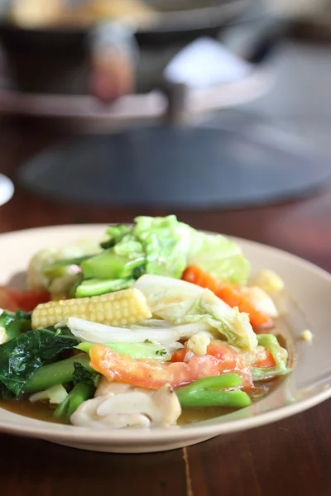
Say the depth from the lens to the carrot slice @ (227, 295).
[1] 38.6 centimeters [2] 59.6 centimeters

[2] 59.6 centimeters

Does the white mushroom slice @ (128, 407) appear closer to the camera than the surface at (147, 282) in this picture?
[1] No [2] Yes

[2] Yes

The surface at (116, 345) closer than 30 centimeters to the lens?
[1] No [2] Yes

[1] No

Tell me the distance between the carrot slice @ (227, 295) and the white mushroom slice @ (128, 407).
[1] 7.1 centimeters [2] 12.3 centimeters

[2] 12.3 centimeters

